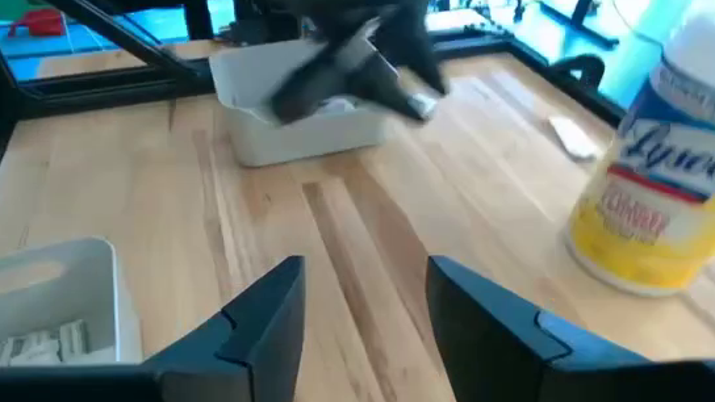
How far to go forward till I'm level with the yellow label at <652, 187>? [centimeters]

Around 18.6cm forward.

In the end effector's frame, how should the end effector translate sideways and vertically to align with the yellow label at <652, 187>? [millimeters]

Go 216mm right and 41mm down.

